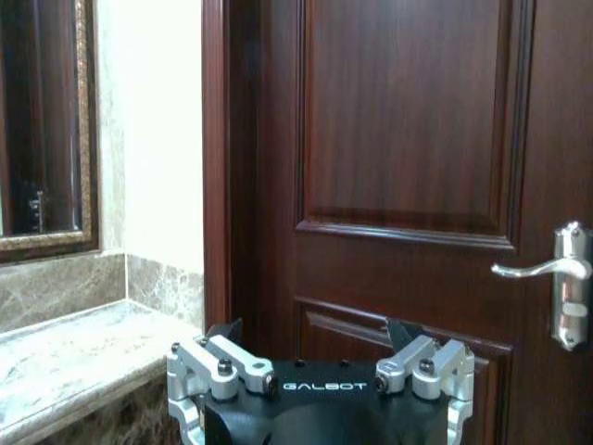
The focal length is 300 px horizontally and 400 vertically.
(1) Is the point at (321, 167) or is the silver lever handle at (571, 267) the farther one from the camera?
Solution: the point at (321, 167)
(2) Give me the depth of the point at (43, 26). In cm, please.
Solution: 76.6 cm
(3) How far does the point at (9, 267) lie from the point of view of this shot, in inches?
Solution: 27.6 in
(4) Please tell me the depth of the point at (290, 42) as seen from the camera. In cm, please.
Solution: 70.5 cm
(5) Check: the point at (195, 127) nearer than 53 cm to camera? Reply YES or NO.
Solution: NO
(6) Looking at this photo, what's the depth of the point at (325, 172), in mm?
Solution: 671 mm
